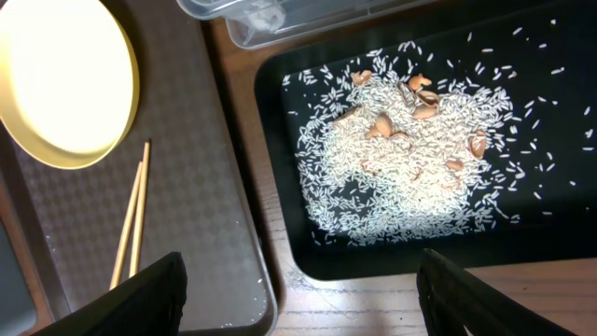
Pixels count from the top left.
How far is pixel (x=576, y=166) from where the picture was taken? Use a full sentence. Seen from the camera, pixel (x=576, y=166) lies at a depth of 0.228 m.
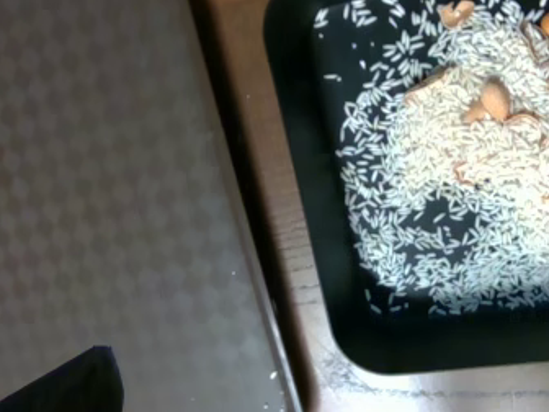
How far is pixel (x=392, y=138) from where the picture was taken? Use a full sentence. Seen from the camera, pixel (x=392, y=138) lies at a depth of 0.260 m.
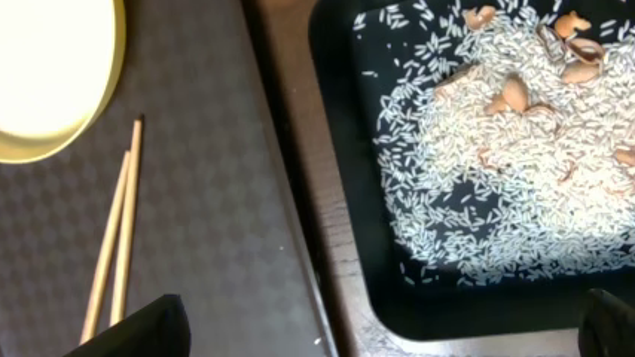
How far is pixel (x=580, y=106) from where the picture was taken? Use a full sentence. Seen from the camera, pixel (x=580, y=106) lies at a depth of 0.232 m.
